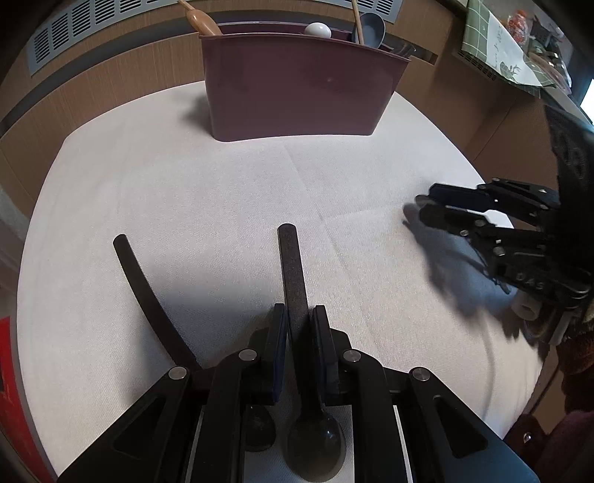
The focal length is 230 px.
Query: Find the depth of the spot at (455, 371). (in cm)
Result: 12.2 cm
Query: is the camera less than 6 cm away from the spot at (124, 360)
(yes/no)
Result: no
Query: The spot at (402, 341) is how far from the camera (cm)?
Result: 12.9 cm
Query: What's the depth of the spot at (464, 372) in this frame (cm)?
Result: 12.2 cm
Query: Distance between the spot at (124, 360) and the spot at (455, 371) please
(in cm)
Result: 22.4 cm
